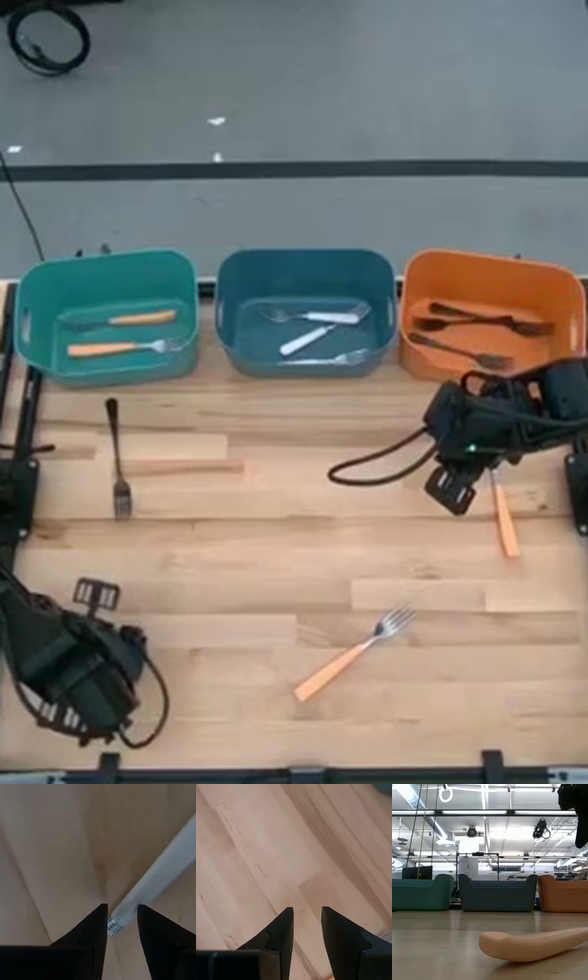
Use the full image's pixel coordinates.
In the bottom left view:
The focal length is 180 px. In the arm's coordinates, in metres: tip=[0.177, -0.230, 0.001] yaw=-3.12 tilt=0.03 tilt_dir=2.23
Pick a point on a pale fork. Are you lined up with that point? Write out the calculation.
Pale fork: pixel (168, 865)
Going straight down, the gripper lands at: (123, 904)
Offset right in the image ≈ 0.028 m
Offset up in the image ≈ 0.027 m
Image right, in the arm's axes = (cos(yaw), sin(yaw)) = (cos(-3.12), sin(-3.12)) = (-1.000, -0.022)
Image up, in the arm's axes = (-sin(yaw), cos(yaw)) = (0.022, -1.000)
Move = offset right × image right + offset up × image up = 0.028 × (-1.000, -0.022) + 0.027 × (0.022, -1.000) = (-0.027, -0.028) m
New position = tip + move = (0.177, -0.230) + (-0.027, -0.028) = (0.150, -0.258) m
Distance to move = √((-0.027)² + (-0.028)²) = 0.039 m
Lined up (within 0.02 m)? 0.039 ≥ 0.02, so no
